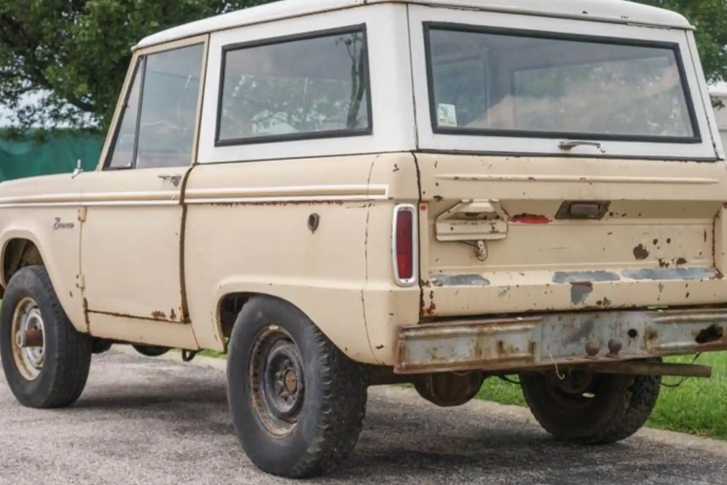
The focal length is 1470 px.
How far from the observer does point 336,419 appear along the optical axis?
21.0 feet

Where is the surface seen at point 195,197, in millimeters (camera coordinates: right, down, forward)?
(-833, -222, 7252)

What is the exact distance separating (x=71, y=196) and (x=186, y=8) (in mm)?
13546

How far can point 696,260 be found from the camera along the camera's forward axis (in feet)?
23.1

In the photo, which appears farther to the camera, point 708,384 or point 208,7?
point 208,7

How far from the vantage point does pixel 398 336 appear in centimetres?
599

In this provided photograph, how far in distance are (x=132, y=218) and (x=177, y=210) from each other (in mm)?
520

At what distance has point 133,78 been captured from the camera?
830cm

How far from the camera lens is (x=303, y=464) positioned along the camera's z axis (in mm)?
6529

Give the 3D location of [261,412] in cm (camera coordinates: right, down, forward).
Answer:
(-48, 80, 686)

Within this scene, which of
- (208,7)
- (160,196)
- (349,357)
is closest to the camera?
(349,357)

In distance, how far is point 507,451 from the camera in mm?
7511

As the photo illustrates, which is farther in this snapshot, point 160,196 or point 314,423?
point 160,196

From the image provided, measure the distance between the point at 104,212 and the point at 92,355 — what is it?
4.12m

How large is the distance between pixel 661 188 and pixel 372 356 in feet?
5.53

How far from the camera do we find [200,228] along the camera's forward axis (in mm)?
7218

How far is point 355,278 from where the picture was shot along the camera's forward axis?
6165mm

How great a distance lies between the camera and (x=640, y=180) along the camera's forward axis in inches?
267

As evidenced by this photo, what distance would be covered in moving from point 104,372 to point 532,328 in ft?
17.7

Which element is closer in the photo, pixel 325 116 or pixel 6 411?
pixel 325 116

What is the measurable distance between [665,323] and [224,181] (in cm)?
218

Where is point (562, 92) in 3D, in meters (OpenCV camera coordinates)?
(0.94, -0.71, 6.91)

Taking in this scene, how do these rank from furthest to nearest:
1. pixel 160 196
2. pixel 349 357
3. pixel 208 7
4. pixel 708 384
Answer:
pixel 208 7 → pixel 708 384 → pixel 160 196 → pixel 349 357
